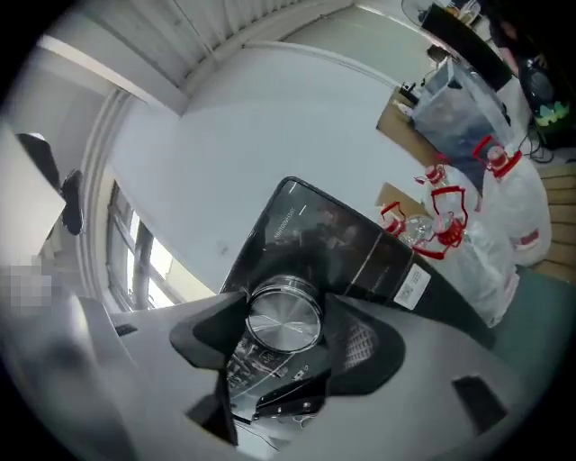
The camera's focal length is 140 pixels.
Question: I need to know: is the point at (308, 112) over 200 cm from the camera?
a) Yes b) No
Answer: b) No

Question: In this picture, how far from the camera is the point at (351, 112)?
a) 261.9 cm b) 137.3 cm c) 72.0 cm
Answer: c) 72.0 cm

Question: How far does the point at (386, 167) lie from the point of view of this shot?
a) 34.9 cm b) 17.1 cm c) 71.1 cm d) 145.2 cm
Answer: c) 71.1 cm

